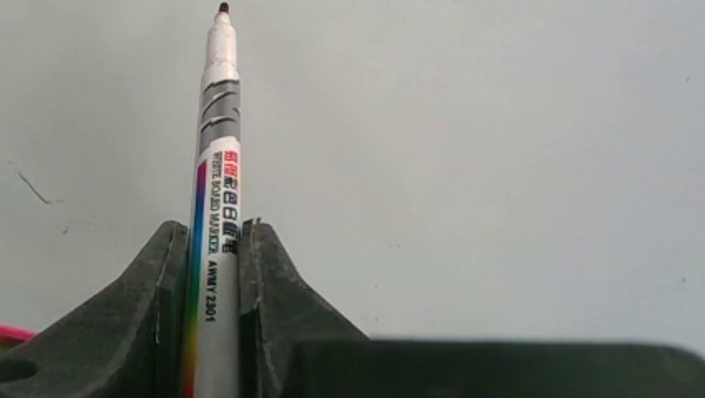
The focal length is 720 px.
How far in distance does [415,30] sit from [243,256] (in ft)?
0.594

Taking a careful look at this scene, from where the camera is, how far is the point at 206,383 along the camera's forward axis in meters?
0.110

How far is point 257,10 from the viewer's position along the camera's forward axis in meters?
0.264

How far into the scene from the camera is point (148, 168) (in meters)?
0.292

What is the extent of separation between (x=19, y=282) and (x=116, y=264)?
1.81 inches

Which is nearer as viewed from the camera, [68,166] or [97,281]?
[68,166]

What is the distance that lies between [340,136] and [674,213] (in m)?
0.158

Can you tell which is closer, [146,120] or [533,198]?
[146,120]

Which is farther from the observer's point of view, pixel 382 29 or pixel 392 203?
pixel 392 203

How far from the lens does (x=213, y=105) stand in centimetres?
16.7

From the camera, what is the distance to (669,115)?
12.45 inches

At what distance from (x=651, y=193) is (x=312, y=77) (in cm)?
16.1

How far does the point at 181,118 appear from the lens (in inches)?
11.13

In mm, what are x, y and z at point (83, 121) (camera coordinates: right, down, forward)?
(-108, -31, 275)

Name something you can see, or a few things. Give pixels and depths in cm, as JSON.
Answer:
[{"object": "whiteboard marker", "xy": [218, 163], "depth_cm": 15.2}]

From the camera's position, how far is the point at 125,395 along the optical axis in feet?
0.223

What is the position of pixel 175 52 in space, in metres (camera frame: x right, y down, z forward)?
(-0.068, -0.056, 0.267)

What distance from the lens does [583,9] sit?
0.287 meters
